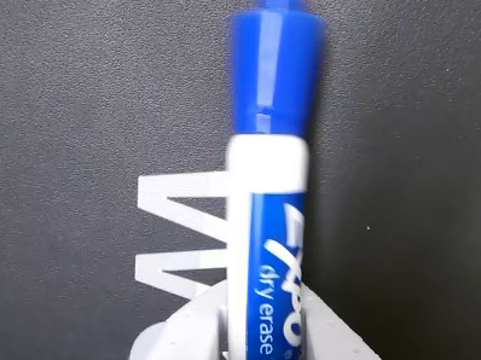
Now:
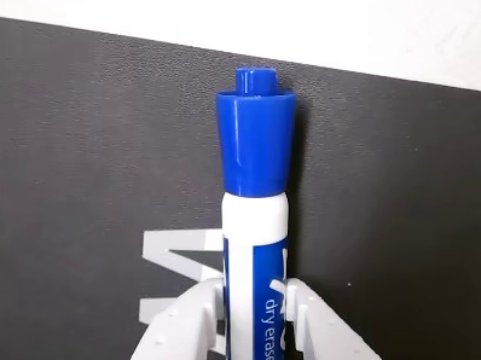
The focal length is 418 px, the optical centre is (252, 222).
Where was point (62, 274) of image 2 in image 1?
[44, 229]
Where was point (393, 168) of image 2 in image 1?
[422, 92]
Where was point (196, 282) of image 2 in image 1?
[198, 233]
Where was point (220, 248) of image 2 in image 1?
[225, 193]
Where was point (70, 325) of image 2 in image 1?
[56, 287]
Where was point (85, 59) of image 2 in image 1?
out of view
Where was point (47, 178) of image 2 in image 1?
[24, 115]
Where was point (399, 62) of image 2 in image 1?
out of view
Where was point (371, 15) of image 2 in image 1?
out of view
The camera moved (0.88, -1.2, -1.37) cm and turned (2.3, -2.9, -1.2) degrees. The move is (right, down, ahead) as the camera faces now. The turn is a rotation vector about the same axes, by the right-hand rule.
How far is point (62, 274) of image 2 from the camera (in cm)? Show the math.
Match in image 1: (44, 229)
Lens distortion: small
Corrected for the turn = (44, 229) rotated by (-2.3, 2.9, 1.2) degrees = (69, 241)
Parallax in y = 241 - 274 = -33 px
Pixels from centre = 241 - 222 = 19 px
Depth = (focal length * move down - pixels from centre * move ahead) / parallax = (418 * (-1.2) - 19 * (-1.37)) / (-33) = (-501.6 - (-26.03)) / (-33) = -475.57 / (-33) = 14.4 cm
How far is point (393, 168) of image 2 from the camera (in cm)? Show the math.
Match in image 1: (422, 92)
Lens distortion: small
Corrected for the turn = (422, 92) rotated by (-2.3, 2.9, 1.2) degrees = (448, 111)
Parallax in y = 111 - 168 = -57 px
Pixels from centre = 111 - 222 = -111 px
Depth = (focal length * move down - pixels from centre * move ahead) / parallax = (418 * (-1.2) - (-111) * (-1.37)) / (-57) = (-501.6 - 152.07) / (-57) = -653.67 / (-57) = 11.5 cm
